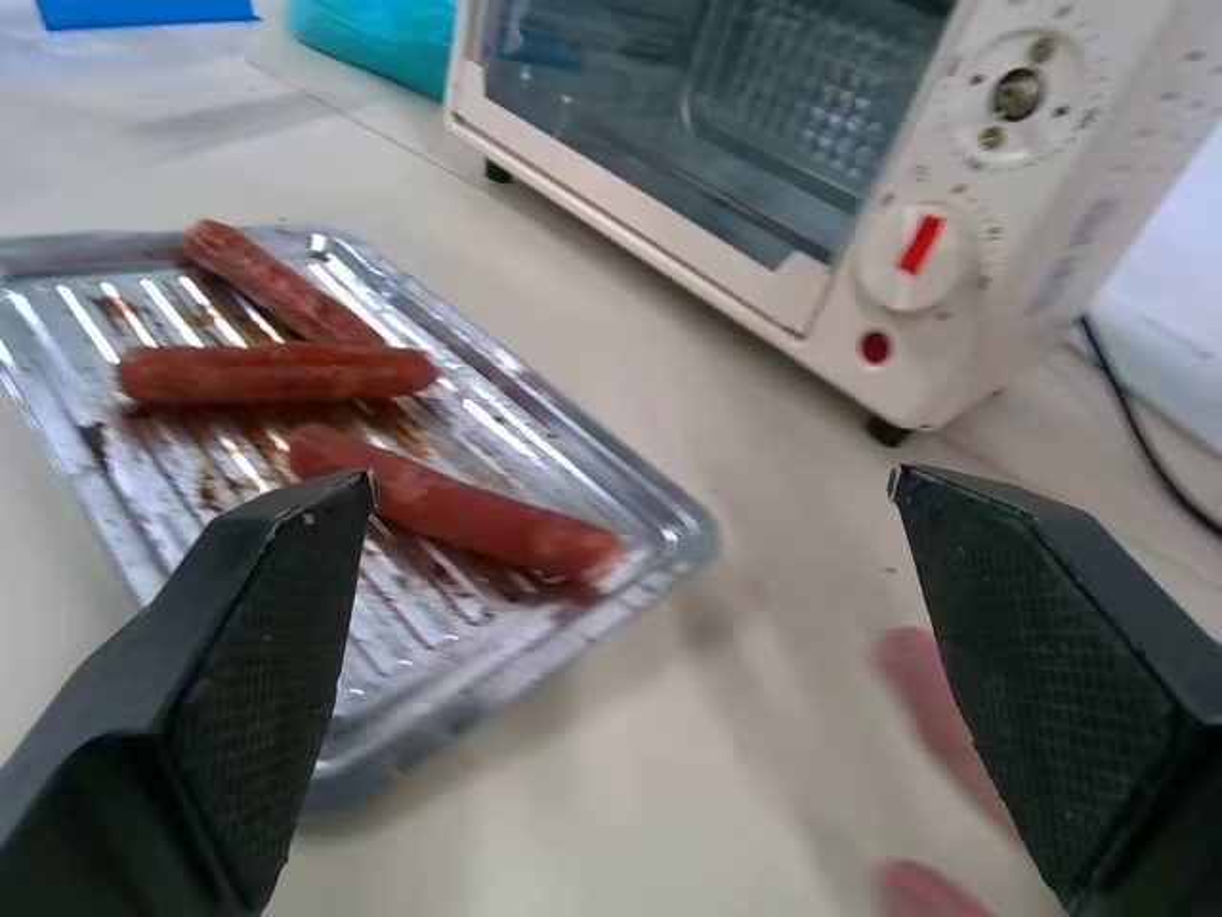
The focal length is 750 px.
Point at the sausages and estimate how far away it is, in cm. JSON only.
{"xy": [451, 507], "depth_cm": 19.8}
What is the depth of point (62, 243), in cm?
25.4
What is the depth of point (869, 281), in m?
0.293
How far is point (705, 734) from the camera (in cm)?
18.0
